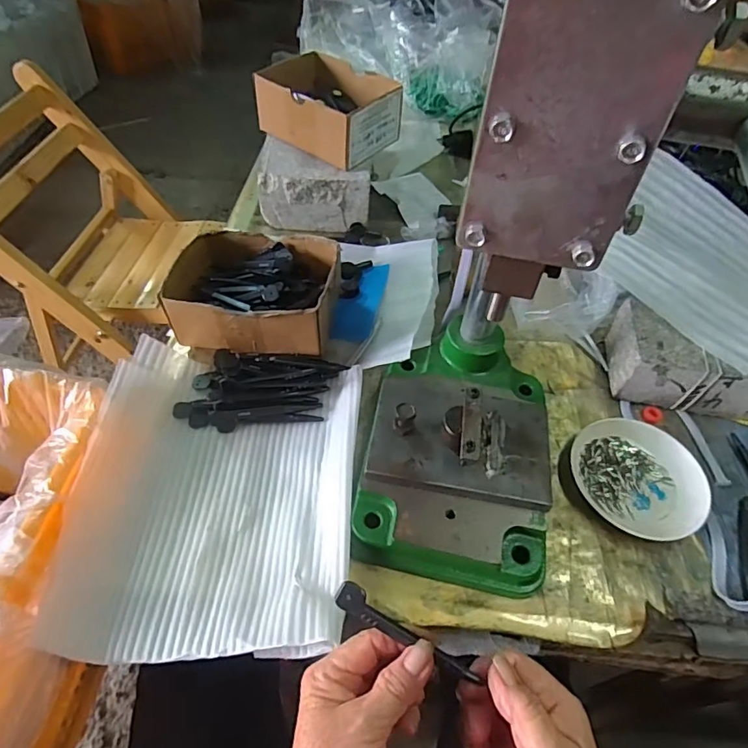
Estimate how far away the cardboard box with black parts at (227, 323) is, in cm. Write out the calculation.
Opposite edges: (159, 293), (338, 293)
Real size: about 19.1 cm
Apparent size = 338 - 159 = 179 px
Focal length: about 510 px
Distance = focal length * real size / apparent size = 510 * 19.1 / 179 = 54.4 cm
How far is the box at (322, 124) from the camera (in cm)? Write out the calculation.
Opposite edges: (253, 76), (400, 133)
Real size: about 20.8 cm
Apparent size = sqrt((400 - 253)^2 + (133 - 76)^2) = 158 px
Distance = focal length * real size / apparent size = 510 * 20.8 / 158 = 67.1 cm
